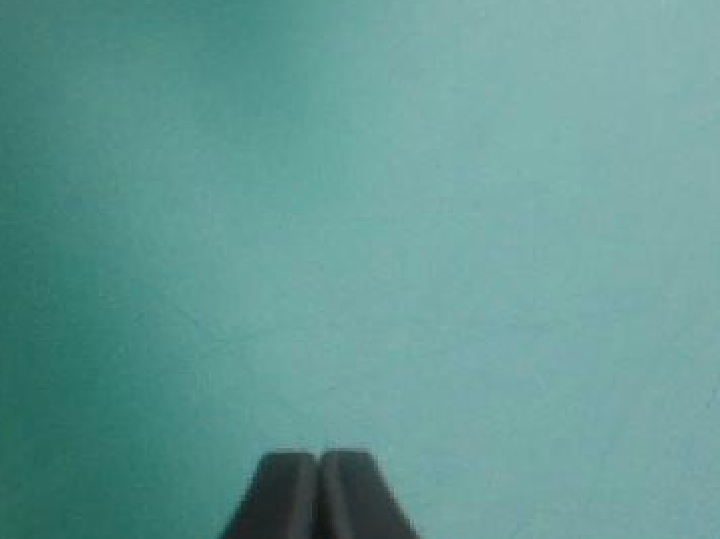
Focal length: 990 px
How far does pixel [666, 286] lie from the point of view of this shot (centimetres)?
52.2 centimeters, roughly.

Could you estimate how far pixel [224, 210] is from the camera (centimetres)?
That's 56.0 centimeters.

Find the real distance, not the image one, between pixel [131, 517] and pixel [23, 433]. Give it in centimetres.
approx 7.5 centimeters

